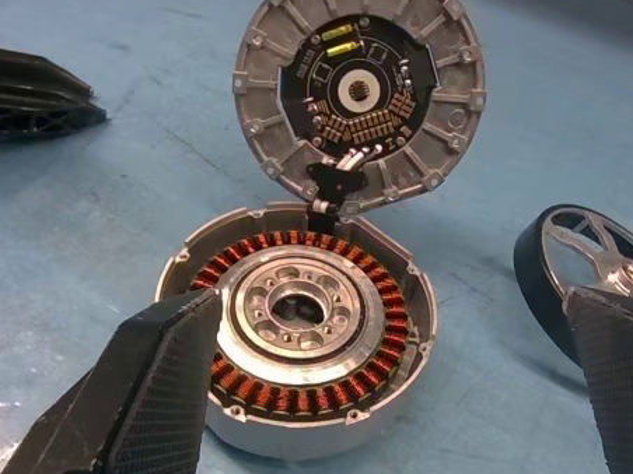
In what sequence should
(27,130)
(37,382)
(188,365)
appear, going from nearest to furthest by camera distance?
1. (188,365)
2. (37,382)
3. (27,130)

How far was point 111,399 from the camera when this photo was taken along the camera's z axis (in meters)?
0.067

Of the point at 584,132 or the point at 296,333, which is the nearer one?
the point at 296,333

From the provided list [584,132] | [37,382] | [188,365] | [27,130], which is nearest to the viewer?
[188,365]

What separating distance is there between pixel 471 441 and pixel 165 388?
151 mm

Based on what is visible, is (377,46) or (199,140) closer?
(377,46)

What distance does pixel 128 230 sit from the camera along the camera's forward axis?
9.24 inches

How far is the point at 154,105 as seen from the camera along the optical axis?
0.306 m

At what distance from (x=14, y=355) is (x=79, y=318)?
0.078 feet

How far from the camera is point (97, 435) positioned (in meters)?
0.062

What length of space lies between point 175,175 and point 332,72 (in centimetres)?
9.6

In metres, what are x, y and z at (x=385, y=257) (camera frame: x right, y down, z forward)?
(0.027, 0.008, 0.215)

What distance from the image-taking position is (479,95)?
0.684ft

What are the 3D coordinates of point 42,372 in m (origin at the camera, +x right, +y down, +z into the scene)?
(-0.092, 0.046, 0.186)

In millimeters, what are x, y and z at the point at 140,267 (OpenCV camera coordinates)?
(-70, 12, 221)

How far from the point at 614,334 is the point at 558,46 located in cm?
40.3

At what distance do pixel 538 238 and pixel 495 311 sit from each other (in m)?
0.037

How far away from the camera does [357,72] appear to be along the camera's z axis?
0.212 meters

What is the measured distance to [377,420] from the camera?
0.170 meters

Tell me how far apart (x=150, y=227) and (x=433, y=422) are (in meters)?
0.140

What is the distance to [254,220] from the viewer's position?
0.712 ft

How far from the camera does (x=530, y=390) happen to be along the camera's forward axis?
0.211 m

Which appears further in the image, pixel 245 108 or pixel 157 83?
pixel 157 83
